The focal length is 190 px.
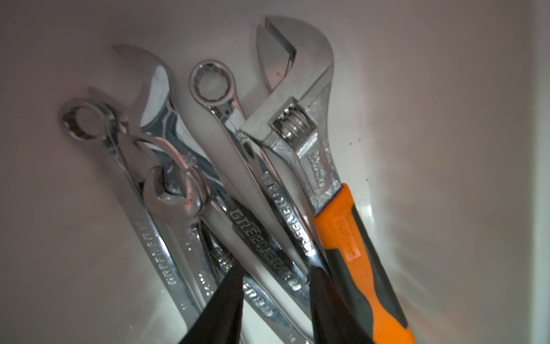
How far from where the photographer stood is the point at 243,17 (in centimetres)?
9.1

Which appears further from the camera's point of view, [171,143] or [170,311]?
[170,311]

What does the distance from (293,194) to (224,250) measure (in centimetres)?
4.9

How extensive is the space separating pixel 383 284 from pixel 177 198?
119mm

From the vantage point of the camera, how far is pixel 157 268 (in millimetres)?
109

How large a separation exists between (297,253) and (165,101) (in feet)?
0.337

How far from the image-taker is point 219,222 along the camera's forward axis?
105mm

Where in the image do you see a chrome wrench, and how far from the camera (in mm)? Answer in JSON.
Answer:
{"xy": [261, 238], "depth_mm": 108}

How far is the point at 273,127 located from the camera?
92 mm

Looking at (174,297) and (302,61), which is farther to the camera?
(174,297)

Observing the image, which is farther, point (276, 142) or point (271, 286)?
point (271, 286)

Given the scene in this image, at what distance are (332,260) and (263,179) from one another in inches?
2.21

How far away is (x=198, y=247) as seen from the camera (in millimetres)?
107

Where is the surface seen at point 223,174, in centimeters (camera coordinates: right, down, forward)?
(-2.8, 0.2, 10.4)

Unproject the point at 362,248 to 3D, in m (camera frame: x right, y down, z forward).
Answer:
(0.046, 0.039, 0.102)

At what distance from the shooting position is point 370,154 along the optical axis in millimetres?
110

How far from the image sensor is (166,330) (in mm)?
122

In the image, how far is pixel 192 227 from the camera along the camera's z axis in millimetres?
104
